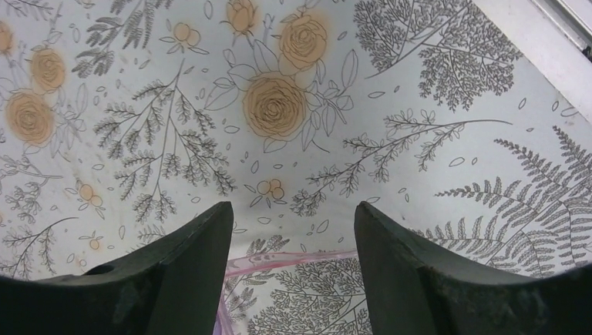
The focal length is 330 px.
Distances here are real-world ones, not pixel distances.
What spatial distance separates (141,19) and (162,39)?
0.058ft

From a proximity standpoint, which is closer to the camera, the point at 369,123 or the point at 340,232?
the point at 369,123

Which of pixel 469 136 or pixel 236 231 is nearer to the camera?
pixel 469 136

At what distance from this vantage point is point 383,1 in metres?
0.176

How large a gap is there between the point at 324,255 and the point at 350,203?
0.040m

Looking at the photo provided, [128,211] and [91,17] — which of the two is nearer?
[91,17]

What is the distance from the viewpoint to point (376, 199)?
20.3 centimetres

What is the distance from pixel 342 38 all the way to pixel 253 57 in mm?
53

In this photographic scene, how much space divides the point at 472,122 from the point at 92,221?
26.7 cm

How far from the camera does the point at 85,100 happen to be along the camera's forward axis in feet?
0.732

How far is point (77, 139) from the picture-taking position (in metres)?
0.232

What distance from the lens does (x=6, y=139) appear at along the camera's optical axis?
0.799ft

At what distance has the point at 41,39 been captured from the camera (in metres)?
0.218

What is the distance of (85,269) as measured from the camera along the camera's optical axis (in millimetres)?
261

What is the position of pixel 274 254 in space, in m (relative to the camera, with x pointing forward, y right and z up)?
(0.226, -0.015, -0.059)

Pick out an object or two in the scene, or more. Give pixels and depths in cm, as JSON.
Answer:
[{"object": "sunglasses", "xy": [295, 259], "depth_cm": 22.4}]

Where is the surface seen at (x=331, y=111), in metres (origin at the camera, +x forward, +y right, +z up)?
(0.195, 0.020, 0.033)

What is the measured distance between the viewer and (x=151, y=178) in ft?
0.751
